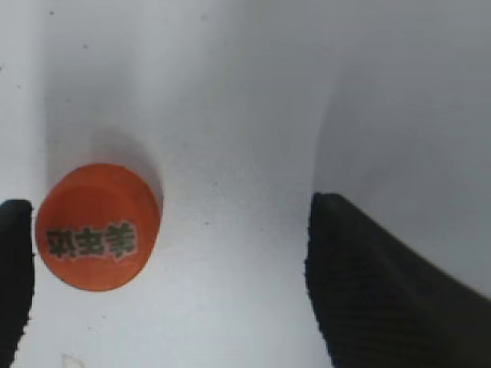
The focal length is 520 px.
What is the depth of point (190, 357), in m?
0.142
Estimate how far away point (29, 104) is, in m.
0.129
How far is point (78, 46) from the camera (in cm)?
12.4
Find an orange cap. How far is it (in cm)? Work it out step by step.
Position in the image: (100, 218)
Edge pixels: (63, 279), (134, 173)
Size in the image = sqrt((134 - 63)**2 + (279 - 173)**2) = 128 px
Physical size ~ 3.0 cm
Distance from the camera = focal length * physical size / size in the image = 520 * 3.0 / 128 = 12.2 cm
